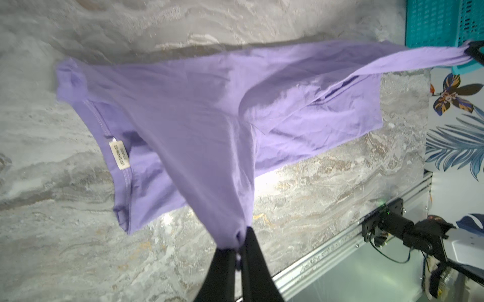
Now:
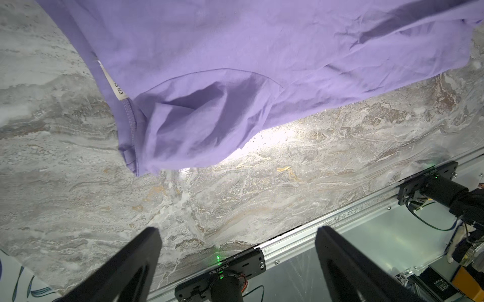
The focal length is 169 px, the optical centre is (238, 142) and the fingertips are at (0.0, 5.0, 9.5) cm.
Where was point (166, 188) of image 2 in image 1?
[153, 243]
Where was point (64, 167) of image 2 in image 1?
[60, 231]
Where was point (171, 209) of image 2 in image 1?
[155, 266]
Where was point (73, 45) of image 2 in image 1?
[91, 131]
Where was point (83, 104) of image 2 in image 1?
[89, 174]
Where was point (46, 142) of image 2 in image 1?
[49, 209]
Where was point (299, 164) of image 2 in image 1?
[271, 211]
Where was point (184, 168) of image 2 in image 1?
[170, 223]
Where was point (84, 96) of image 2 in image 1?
[91, 168]
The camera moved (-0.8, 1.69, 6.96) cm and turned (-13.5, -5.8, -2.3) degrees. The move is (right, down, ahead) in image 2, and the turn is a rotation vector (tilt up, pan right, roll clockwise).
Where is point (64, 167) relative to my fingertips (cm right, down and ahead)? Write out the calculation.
Same point in image 1: (60, 231)
Lens distortion: small
With the camera's turn undone = (60, 231) rotated by (13.5, 5.8, 2.3) degrees = (102, 174)
Disparity in x = 102 - 64 = 38 px
Pixels from centre = 102 - 238 = -136 px
Depth = (focal length * move right - pixels from centre * move ahead) / disparity = (169 * (-0.8) - (-136) * 6.96) / 38 = (-135.2 - (-946.56)) / 38 = 811.36 / 38 = 21.4 cm
Right of the camera = (x - centre x) * depth / focal length = (64 - 238) * 21.4 / 169 = -22.0 cm
Down from the camera = (y - centre y) * depth / focal length = (167 - 142) * 21.4 / 169 = 3.2 cm
From the fingertips = (right, down, depth) - fingertips = (-22.0, 3.2, 21.4) - (0.0, 5.0, 9.5) = (-22.0, -1.8, 11.9) cm
If I closed now, would that point be between the fingertips? no
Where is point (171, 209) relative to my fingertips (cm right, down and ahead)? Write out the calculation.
Same point in image 1: (155, 266)
Lens distortion: small
With the camera's turn undone = (155, 266) rotated by (13.5, 5.8, 2.3) degrees = (180, 207)
Disparity in x = 180 - 171 = 9 px, too small to triangulate
Estimated depth: about 29.0 cm
Right of the camera: about -11.6 cm
Down from the camera: about 10.8 cm
From the fingertips = (right, down, depth) - fingertips = (-11.6, 10.8, 29.0) - (0.0, 5.0, 9.5) = (-11.6, 5.8, 19.5) cm
If I closed now, would that point be between the fingertips? no
